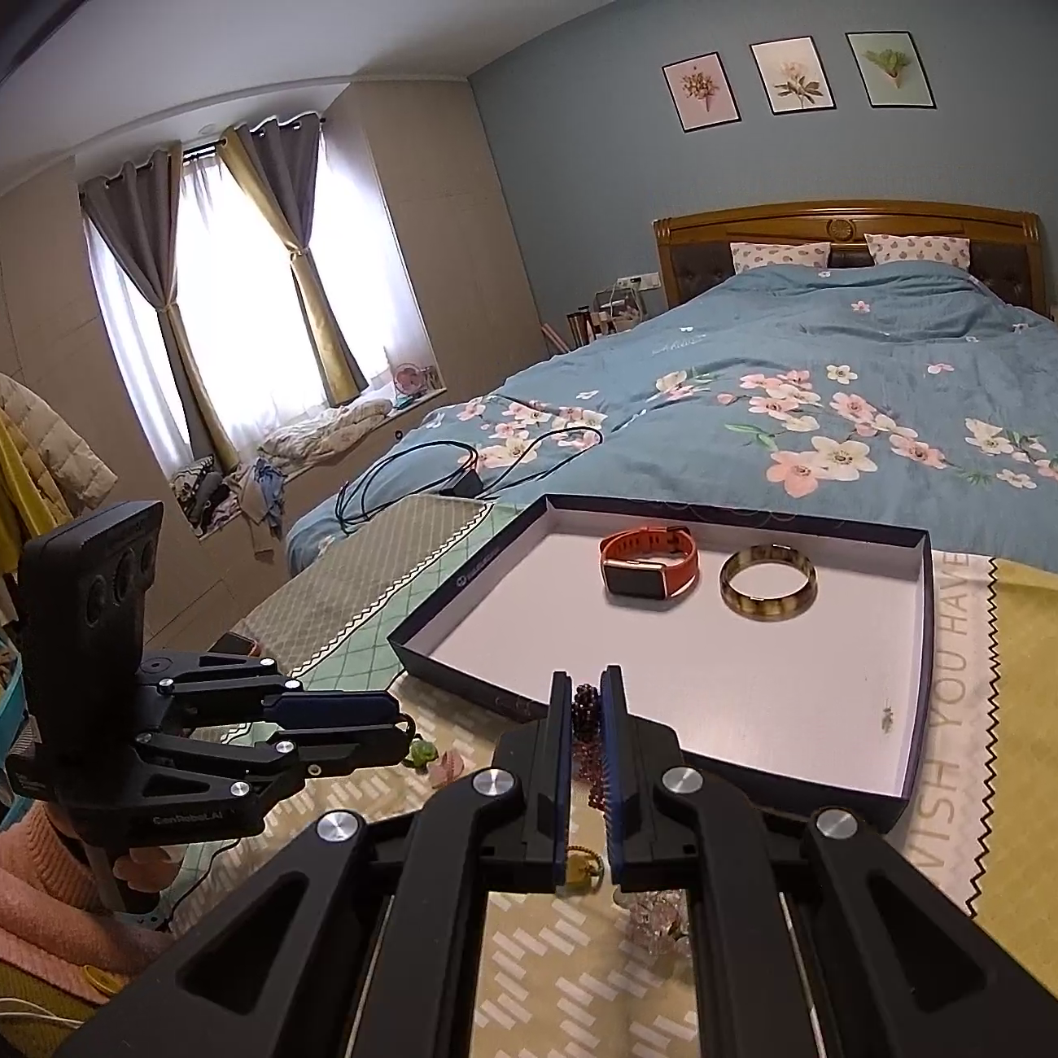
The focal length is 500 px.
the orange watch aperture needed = 62 mm
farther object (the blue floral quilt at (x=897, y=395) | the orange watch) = the blue floral quilt
